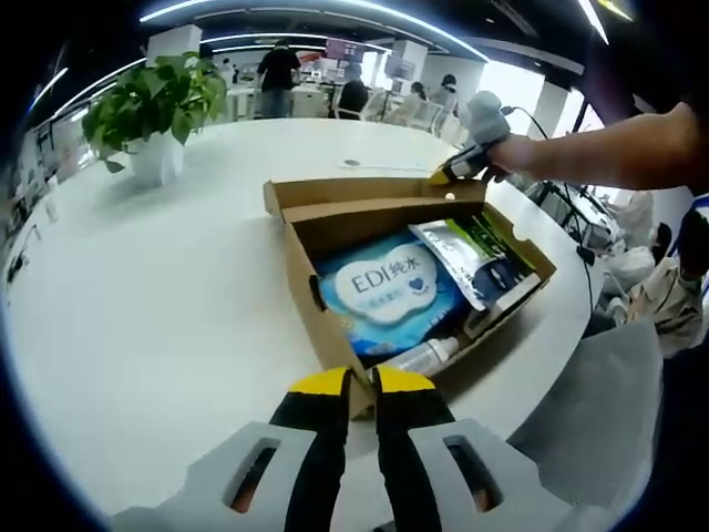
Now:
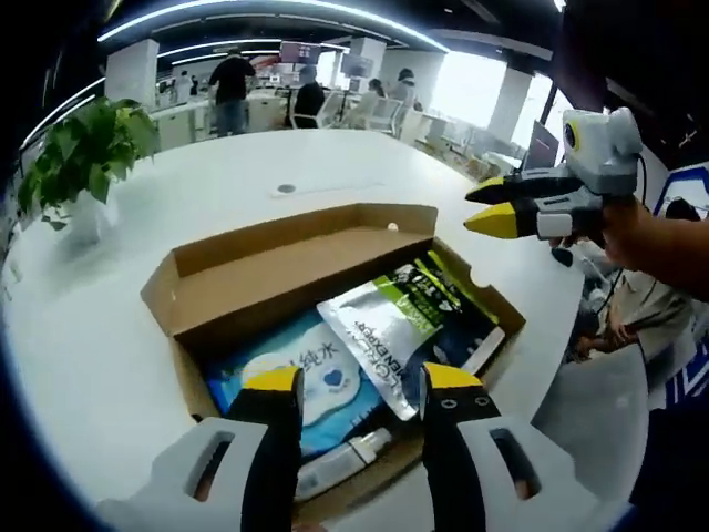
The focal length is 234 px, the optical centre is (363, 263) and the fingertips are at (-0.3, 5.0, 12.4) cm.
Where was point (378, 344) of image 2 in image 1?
[454, 257]
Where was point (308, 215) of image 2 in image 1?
[380, 178]
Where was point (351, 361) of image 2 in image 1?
[430, 273]
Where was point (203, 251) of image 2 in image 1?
[294, 189]
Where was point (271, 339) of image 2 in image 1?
[365, 251]
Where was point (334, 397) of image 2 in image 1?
[416, 299]
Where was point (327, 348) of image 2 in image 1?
[411, 261]
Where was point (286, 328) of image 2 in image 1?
[376, 244]
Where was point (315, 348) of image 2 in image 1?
[401, 260]
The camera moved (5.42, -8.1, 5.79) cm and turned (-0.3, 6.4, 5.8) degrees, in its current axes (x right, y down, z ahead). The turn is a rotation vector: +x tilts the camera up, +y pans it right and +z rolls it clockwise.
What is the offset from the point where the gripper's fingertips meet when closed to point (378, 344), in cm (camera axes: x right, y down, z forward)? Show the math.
Match in image 1: (454, 257)
Lens distortion: small
Without the rotation = (454, 257) rotated by (0.3, -6.4, -5.8) degrees = (424, 248)
Disparity in y = 248 − 344 = -96 px
Pixels from centre = 248 − 263 = -15 px
Depth = (focal length × move down − pixels from centre × move ahead) / disparity = (234 × (-8.1) − (-15) × 5.79) / (-96) = (-1895.4 − (-86.85)) / (-96) = -1808.55 / (-96) = 18.8 cm
Right of the camera ≈ 1.3 cm
Down from the camera ≈ 6.7 cm
Offset = (right, down, depth) − fingertips = (1.3, 6.7, 18.8) − (-0.3, 5.0, 12.4) = (1.6, 1.7, 6.4) cm
Would closing now pinch that exact spot? no
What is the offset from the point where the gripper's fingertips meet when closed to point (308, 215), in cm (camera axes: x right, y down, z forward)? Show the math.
Match in image 1: (380, 178)
Lens distortion: too large to triangulate
Depth ≈ 33.4 cm
Right of the camera ≈ -8.1 cm
Down from the camera ≈ -7.1 cm
Offset = (right, down, depth) − fingertips = (-8.1, -7.1, 33.4) − (-0.3, 5.0, 12.4) = (-7.8, -12.1, 21.0) cm
Would closing now pinch that exact spot? no
